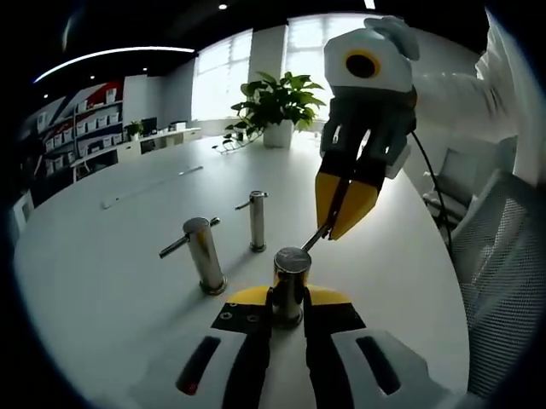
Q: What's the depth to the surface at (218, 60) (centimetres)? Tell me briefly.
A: The surface at (218, 60) lies at roughly 267.9 cm from the camera.
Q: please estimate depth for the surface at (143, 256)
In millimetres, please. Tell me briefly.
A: The surface at (143, 256) sits 153 mm from the camera.
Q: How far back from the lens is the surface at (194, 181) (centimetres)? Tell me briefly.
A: The surface at (194, 181) lies at roughly 36.0 cm from the camera.
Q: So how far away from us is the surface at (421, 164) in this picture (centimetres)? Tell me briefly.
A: The camera sees the surface at (421, 164) at a depth of 176.1 cm.
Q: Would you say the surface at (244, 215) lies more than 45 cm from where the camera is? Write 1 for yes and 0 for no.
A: 0
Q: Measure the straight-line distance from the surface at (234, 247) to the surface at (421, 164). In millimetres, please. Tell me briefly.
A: As the crow flies, the surface at (234, 247) to the surface at (421, 164) is 2468 mm.
